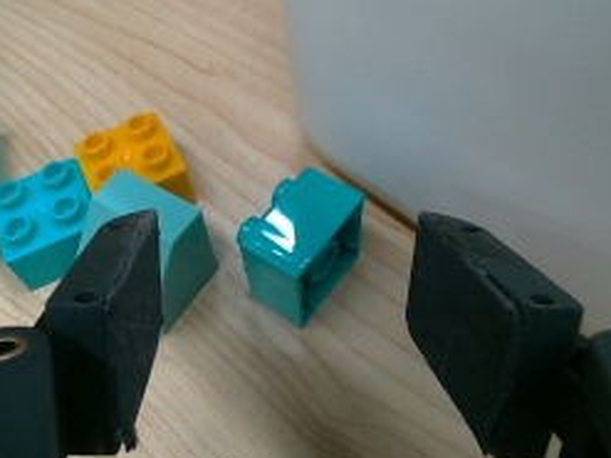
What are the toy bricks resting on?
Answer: The toy bricks are resting on a surface with a wood-grain pattern.
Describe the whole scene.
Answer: Several colourful toy bricks and blocks lie on a light wood-grain surface, with a large pale object behind them. Two dark gripper fingers reach in from the left and right edges of the view.
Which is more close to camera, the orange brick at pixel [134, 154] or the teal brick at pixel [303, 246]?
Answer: the teal brick
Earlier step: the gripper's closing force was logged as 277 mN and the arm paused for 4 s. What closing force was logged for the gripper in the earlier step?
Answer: The logged closing force was 277 mN.
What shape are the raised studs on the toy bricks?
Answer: The studs are round, like short cylinders.
